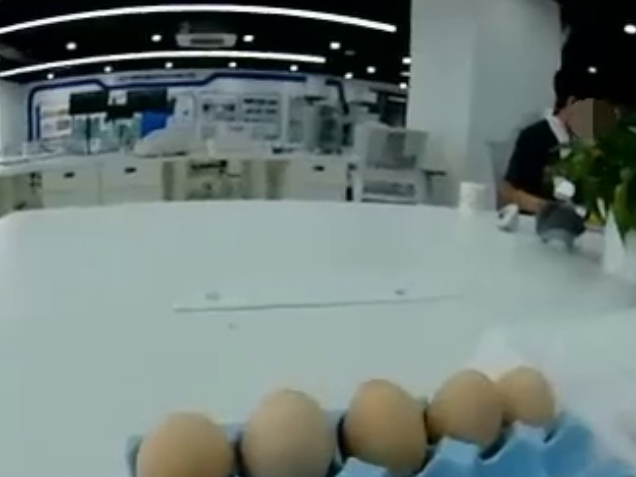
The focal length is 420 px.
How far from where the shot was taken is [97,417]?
213mm

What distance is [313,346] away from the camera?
1.079 feet

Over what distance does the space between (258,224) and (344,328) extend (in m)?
0.422

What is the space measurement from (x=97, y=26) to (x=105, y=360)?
6.467m

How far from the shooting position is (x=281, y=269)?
1.681ft

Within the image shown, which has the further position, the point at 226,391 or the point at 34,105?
the point at 34,105

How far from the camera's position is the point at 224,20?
5.584 m

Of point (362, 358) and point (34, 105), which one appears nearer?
point (362, 358)

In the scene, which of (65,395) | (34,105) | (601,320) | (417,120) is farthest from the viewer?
(34,105)

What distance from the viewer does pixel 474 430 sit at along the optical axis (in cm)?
17.4

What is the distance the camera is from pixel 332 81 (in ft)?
20.111

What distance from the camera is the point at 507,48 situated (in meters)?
3.033

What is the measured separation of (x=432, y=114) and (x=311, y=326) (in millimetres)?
3591

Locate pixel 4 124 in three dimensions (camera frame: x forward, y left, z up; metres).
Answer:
(4.883, 4.656, 1.957)

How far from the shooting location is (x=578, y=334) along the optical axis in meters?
0.312

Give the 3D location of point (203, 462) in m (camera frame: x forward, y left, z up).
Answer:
(0.139, 0.044, -0.086)

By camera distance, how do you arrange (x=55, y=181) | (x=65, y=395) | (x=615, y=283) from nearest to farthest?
(x=65, y=395) < (x=615, y=283) < (x=55, y=181)

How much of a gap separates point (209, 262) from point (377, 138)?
2569mm

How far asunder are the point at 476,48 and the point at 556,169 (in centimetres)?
277.5

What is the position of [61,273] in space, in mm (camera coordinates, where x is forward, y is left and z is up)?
(448, 317, -35)

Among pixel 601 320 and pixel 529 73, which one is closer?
pixel 601 320

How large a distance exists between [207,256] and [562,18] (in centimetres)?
437.0

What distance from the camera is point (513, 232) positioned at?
91.4cm
